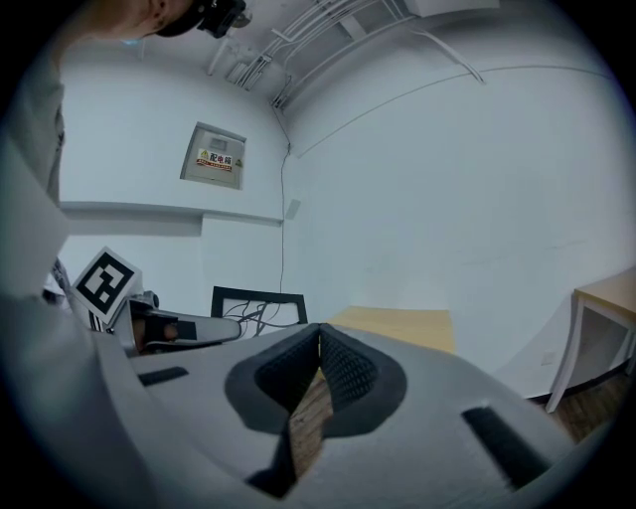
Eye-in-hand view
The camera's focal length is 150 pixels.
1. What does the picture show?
A fisheye view of a white-walled room with wooden-topped tables, seen from just behind a gripper with dark textured fingers.
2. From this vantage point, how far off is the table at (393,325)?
23.3 inches
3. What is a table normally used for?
It is used for holding things on a flat surface.
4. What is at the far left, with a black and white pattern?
A square fiducial marker
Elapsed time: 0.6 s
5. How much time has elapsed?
0.6 s have elapsed.
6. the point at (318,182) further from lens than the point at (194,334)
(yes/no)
yes
